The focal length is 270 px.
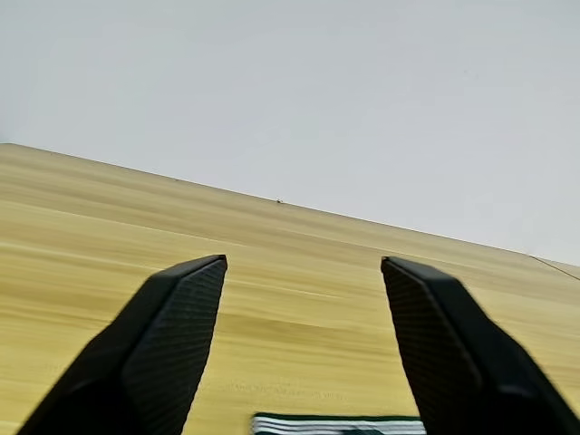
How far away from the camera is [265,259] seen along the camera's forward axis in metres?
0.396

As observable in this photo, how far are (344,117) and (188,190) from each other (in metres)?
0.345

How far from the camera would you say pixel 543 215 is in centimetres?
66.0

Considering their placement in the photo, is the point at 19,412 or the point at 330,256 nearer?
the point at 19,412

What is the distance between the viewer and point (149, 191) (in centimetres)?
51.3

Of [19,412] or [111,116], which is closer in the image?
[19,412]

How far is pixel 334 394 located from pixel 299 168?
44.0 cm

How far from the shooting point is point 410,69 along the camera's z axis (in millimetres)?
503

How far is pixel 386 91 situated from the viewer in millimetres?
517

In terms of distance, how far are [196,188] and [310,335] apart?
43.1 cm

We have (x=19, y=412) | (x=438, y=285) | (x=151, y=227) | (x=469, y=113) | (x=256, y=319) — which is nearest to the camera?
(x=438, y=285)

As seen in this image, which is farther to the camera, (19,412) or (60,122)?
(60,122)

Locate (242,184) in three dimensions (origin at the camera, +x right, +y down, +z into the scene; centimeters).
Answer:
(-11.4, -10.7, 57.9)

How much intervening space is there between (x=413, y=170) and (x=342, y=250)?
251 millimetres

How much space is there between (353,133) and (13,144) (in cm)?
65.6

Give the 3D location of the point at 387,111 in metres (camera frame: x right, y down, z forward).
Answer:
(0.176, -0.238, 0.532)

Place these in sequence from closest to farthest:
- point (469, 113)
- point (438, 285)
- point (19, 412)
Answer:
1. point (438, 285)
2. point (19, 412)
3. point (469, 113)

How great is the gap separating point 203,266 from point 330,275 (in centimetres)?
33.6

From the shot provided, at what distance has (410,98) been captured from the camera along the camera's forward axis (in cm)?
52.4

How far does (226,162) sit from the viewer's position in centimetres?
55.5

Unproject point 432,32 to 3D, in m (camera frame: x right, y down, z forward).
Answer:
(0.240, -0.358, 0.483)

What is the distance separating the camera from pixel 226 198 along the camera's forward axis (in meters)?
0.581

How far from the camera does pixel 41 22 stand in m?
0.435
